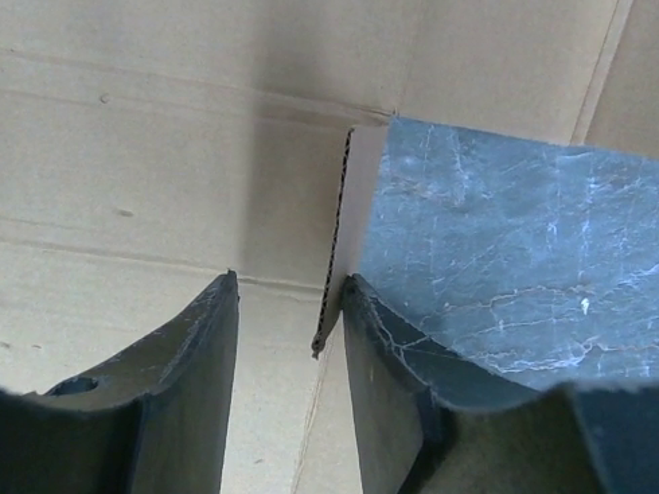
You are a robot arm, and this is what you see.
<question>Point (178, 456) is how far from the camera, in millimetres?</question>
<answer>72 millimetres</answer>
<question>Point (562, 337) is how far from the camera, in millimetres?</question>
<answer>202 millimetres</answer>
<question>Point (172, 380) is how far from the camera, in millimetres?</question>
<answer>76 millimetres</answer>
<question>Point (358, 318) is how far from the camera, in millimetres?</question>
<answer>118 millimetres</answer>
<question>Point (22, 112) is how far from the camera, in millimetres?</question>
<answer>145 millimetres</answer>
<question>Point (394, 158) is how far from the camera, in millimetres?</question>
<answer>167 millimetres</answer>
